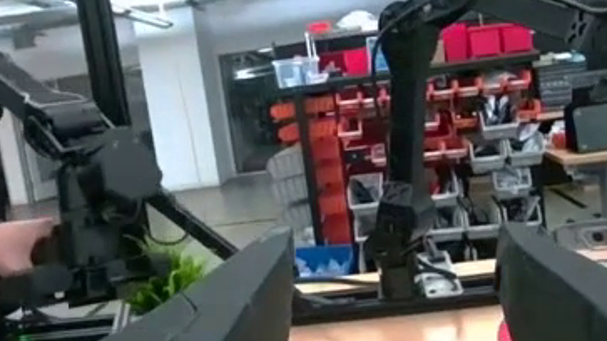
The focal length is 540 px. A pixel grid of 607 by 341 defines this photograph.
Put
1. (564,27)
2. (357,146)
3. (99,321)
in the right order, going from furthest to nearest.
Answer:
(357,146) → (99,321) → (564,27)

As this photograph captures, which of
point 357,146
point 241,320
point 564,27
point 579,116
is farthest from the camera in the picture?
point 357,146

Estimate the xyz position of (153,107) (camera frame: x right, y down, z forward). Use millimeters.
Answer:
(-1427, -602, 5250)

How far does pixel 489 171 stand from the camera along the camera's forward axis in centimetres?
225.1

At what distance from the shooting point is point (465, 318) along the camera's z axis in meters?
0.695

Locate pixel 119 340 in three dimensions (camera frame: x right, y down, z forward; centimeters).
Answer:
(-2.1, 1.9, 6.4)

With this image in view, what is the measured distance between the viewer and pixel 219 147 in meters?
5.210

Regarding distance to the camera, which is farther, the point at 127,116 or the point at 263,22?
the point at 263,22

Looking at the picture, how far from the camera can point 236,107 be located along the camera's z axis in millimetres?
5179

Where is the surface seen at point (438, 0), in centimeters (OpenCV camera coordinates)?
(16.1, -20.1, 62.4)

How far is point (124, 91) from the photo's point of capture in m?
0.770

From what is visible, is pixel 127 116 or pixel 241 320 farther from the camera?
pixel 127 116

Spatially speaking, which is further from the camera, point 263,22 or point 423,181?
point 263,22

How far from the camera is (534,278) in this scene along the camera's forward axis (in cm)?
8.6

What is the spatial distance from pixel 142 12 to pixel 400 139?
5.044 m

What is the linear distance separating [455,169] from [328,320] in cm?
170.4

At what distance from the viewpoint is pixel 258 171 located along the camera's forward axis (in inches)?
205.19

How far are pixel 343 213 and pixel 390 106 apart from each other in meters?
2.068

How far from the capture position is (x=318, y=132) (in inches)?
108.31

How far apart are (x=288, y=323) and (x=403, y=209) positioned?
2.059 feet

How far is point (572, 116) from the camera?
2.177 metres

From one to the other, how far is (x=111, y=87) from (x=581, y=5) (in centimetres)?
59.1

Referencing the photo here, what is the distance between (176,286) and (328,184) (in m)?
2.099
